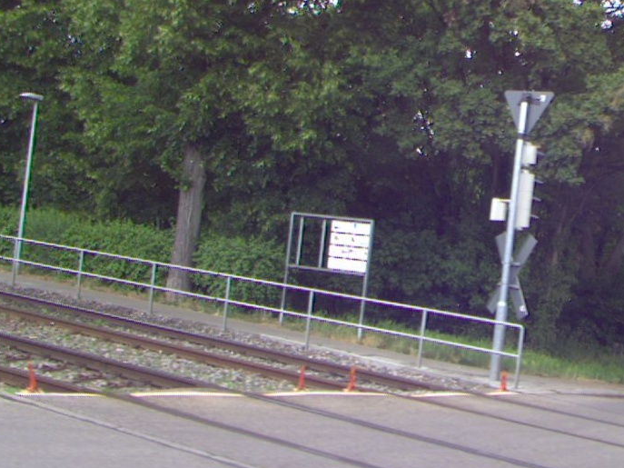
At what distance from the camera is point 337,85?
1772cm

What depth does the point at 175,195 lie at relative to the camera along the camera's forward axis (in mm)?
24403

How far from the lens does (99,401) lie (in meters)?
8.36

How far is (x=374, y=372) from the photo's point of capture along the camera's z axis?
1382 cm

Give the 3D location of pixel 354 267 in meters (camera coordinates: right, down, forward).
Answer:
(0.85, 0.62, 17.29)

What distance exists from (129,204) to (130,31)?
213 inches

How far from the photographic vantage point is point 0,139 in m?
25.1

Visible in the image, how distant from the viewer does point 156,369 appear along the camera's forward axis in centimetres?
1159

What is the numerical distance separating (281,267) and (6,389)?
413 inches

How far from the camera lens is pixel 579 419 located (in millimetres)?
10696

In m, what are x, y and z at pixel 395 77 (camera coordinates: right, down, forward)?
(1.69, -2.97, 18.00)

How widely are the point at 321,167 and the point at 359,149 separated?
0.92 metres

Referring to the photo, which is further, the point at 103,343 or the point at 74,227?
the point at 74,227

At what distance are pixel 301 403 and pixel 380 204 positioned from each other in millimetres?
12671

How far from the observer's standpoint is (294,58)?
18799 millimetres

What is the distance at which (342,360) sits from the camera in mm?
14542

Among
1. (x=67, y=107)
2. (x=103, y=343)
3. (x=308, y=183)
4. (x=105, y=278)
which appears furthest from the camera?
(x=67, y=107)

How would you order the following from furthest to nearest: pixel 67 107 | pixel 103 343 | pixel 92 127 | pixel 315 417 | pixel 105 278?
pixel 67 107
pixel 92 127
pixel 105 278
pixel 103 343
pixel 315 417

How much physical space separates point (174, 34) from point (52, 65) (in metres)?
6.16

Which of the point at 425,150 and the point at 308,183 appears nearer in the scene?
the point at 425,150

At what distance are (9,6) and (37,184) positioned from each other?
14.2 ft

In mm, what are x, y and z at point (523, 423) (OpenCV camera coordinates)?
(2413, 2099, 9976)

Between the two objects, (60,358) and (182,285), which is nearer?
(60,358)
